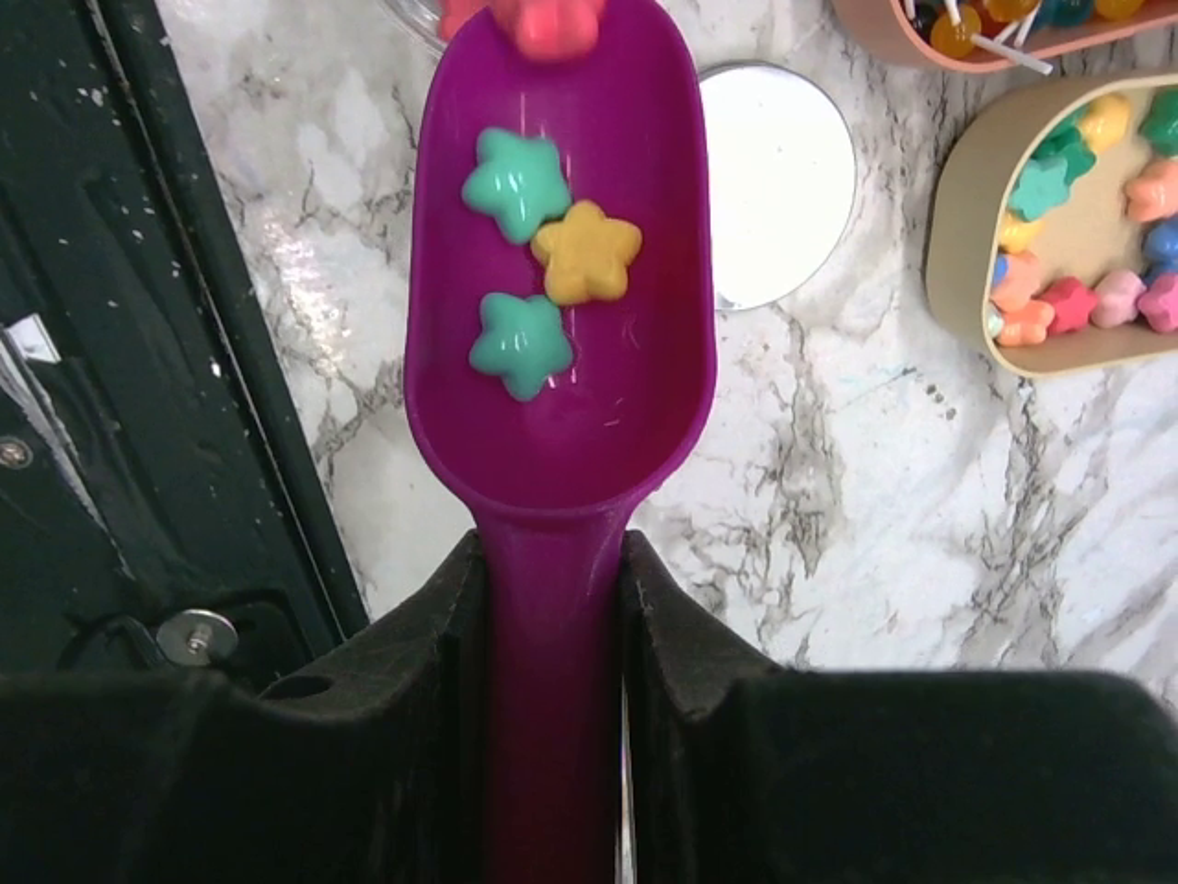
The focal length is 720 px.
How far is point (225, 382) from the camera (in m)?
0.26
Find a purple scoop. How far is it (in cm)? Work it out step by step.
Position in the image: (549, 470)
Opposite edges: (418, 442), (692, 442)
Apparent size = 692 - 418 = 274 px
Real size: about 4.8 cm
Depth = focal length * real size / apparent size = 720 * 4.8 / 274 = 12.6 cm
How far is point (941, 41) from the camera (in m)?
0.22
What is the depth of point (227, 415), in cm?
26.3
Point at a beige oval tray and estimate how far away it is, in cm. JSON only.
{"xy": [1086, 240], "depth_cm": 29.1}
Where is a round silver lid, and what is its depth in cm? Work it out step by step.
Position in the image: (779, 137)
Opposite edges: (774, 66), (788, 293)
Apparent size = sqrt((788 - 774)^2 + (293 - 66)^2) = 227 px
Real size: about 7.7 cm
Depth = focal length * real size / apparent size = 720 * 7.7 / 227 = 24.4 cm
